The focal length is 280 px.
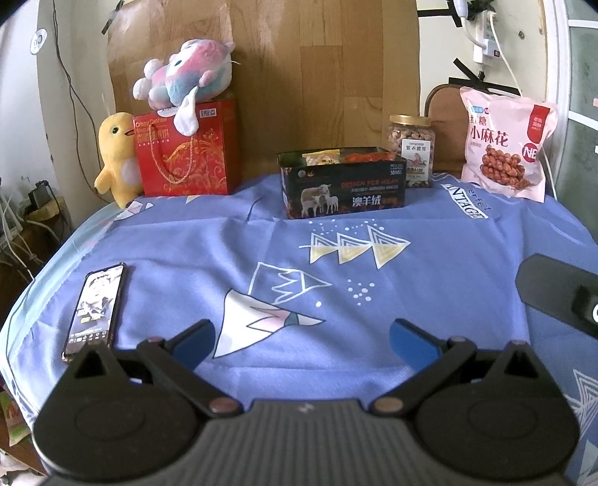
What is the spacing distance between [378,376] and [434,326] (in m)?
0.08

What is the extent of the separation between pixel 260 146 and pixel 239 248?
33.3 centimetres

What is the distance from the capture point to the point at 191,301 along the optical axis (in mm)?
283

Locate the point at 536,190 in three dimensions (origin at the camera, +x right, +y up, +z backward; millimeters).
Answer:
(517, 149, -452)

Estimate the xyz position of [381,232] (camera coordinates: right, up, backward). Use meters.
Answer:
(0.105, 0.034, -0.378)

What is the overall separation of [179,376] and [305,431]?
0.04 metres

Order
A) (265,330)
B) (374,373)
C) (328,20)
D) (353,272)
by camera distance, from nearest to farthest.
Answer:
1. (374,373)
2. (265,330)
3. (353,272)
4. (328,20)

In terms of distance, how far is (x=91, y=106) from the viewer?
0.50m

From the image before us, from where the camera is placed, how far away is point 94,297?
0.915 ft

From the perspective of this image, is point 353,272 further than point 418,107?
No

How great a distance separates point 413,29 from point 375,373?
0.65m

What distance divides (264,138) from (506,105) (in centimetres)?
54.6

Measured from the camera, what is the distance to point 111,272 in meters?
0.32

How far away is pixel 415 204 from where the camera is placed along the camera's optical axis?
457mm

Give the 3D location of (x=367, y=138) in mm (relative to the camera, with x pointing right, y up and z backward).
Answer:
(141, 270, -582)

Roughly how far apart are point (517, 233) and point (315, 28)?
1.770ft

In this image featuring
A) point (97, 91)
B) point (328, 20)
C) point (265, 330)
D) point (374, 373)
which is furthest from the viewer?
point (97, 91)

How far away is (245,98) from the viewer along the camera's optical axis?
0.53m

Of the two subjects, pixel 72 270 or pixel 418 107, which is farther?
pixel 418 107

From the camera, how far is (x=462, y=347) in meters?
0.08

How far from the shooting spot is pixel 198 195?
512 millimetres

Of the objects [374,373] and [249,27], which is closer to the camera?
[374,373]

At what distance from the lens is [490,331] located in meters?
0.23
